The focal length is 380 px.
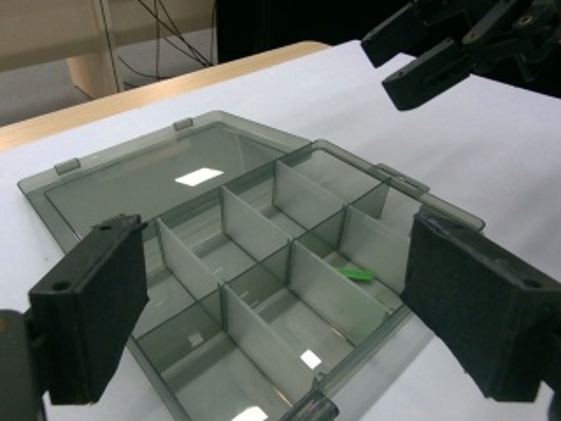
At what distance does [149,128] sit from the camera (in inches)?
15.07

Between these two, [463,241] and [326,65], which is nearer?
[463,241]

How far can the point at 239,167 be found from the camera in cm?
33.1

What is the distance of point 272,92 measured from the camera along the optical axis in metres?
0.464

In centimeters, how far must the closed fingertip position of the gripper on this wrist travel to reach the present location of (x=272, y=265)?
9.7

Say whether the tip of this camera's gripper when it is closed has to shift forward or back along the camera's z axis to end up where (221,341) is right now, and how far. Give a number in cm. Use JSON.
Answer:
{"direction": "forward", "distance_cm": 9.1}

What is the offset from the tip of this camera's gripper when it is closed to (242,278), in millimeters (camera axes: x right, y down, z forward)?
(-19, 27, 80)

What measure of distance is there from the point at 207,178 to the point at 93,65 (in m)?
1.695

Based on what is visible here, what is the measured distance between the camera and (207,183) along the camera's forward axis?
1.016ft

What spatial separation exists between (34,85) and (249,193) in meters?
2.419

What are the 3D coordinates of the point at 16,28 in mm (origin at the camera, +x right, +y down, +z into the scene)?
(-989, -682, 1334)

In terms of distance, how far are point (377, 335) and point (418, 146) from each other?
10.23 inches

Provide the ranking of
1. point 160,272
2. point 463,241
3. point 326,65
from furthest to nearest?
point 326,65 > point 160,272 > point 463,241

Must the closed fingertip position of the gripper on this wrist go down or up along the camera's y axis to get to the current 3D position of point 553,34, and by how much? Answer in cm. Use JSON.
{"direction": "up", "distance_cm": 8.9}

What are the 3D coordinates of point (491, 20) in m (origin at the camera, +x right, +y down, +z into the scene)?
(0.104, -0.094, 0.197)

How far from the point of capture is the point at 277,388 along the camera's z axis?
0.616 feet

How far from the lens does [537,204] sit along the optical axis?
32.7cm

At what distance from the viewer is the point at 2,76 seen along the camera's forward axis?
2.165 m

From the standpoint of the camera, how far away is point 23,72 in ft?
7.306

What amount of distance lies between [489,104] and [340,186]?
0.933ft

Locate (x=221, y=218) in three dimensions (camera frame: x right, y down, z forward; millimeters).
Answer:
(-41, 5, 259)

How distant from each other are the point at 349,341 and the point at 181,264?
10.3 centimetres

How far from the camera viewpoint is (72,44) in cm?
146.4

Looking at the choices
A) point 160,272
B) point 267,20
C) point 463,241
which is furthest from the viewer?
point 267,20

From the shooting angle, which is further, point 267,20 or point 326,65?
point 267,20

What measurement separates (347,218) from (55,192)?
22.6 cm

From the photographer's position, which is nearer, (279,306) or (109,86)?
(279,306)
